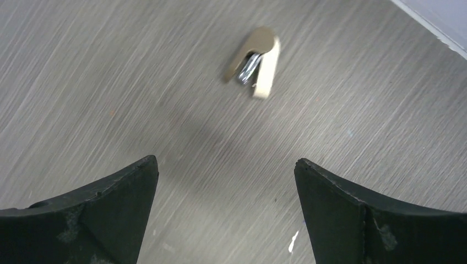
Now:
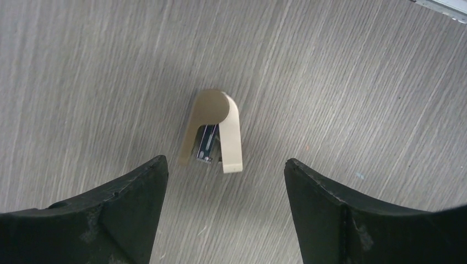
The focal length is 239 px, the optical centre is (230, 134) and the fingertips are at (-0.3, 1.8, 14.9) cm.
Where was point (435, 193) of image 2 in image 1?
[401, 164]
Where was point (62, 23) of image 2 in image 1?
out of view
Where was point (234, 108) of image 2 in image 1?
[277, 46]
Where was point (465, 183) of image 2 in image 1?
[423, 162]
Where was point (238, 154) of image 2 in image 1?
[269, 82]
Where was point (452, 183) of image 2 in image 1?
[414, 159]
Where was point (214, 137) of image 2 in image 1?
[255, 66]
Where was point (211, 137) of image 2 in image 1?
[253, 65]
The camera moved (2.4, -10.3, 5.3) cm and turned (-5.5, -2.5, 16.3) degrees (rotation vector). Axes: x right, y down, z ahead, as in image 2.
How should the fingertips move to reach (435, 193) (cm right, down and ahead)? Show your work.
In image 1: (401, 164)
Lens distortion: small
With the camera's turn undone = (401, 164) rotated by (5.5, 2.5, -16.3) degrees = (416, 89)
Disparity in y = 89 - 193 = -104 px
Pixels from centre = 89 - 134 = -45 px
Depth = (focal length * move down - pixels from centre * move ahead) / disparity = (239 * (-10.3) - (-45) * 5.3) / (-104) = (-2461.7 - (-238.5)) / (-104) = -2223.2 / (-104) = 21.4 cm
Right of the camera ~ 18.6 cm
Down from the camera ~ 5.3 cm
From the fingertips = (right, down, depth) - fingertips = (18.6, 5.3, 21.4) - (-0.3, 1.8, 14.9) = (18.9, 3.5, 6.5) cm
Between the fingers? no
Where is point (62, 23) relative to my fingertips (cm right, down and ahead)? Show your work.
In image 1: out of view, so can't triangulate
Depth by eye ~ 18.9 cm
Right of the camera ~ -13.5 cm
Down from the camera ~ -9.0 cm
From the fingertips = (right, down, depth) - fingertips = (-13.5, -9.0, 18.9) - (-0.3, 1.8, 14.9) = (-13.2, -10.8, 4.0) cm
Between the fingers? no
